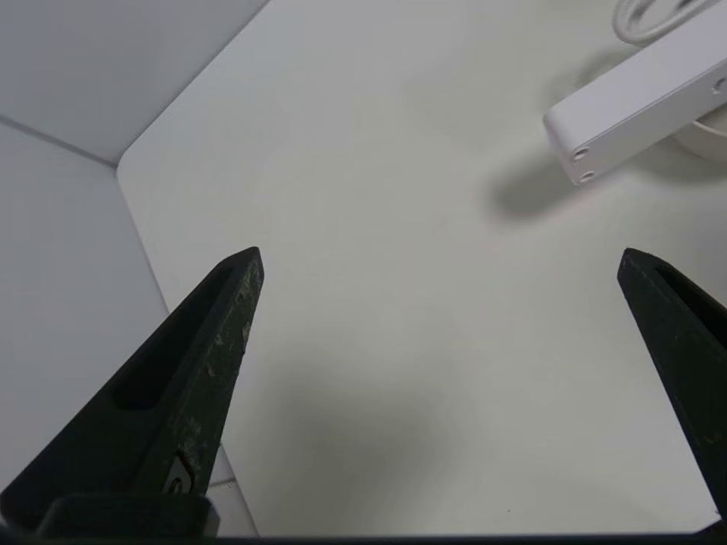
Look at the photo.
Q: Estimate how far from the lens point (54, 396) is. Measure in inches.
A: Around 15 in.
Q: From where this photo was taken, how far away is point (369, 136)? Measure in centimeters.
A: Around 44 cm.
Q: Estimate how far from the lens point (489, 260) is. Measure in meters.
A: Around 0.36 m.
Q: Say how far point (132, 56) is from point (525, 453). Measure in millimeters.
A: Around 539 mm.
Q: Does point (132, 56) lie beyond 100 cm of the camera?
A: No.
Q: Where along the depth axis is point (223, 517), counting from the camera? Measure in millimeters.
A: Around 410 mm.
